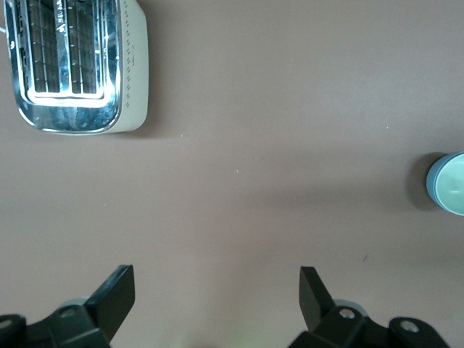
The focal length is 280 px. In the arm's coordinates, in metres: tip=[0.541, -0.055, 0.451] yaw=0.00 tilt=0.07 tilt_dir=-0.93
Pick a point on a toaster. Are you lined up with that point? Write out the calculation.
Toaster: pixel (73, 65)
Going straight down, the gripper lands at: (220, 175)
Gap right in the image ≈ -0.212 m
Gap up in the image ≈ 0.193 m
Image right, in the arm's axes = (cos(yaw), sin(yaw)) = (cos(0.00), sin(0.00)) = (1.000, 0.000)
Image up, in the arm's axes = (-sin(yaw), cos(yaw)) = (0.000, 1.000)
Move = gap right * image right + gap up * image up = -0.212 * (1.000, 0.000) + 0.193 * (0.000, 1.000) = (-0.212, 0.193) m
New position = tip + move = (0.541, -0.055) + (-0.212, 0.193) = (0.329, 0.138) m
Length of the move = sqrt((-0.212)^2 + 0.193^2) = 0.287 m
Lined up (within 0.02 m)? 0.287 >= 0.02, so no
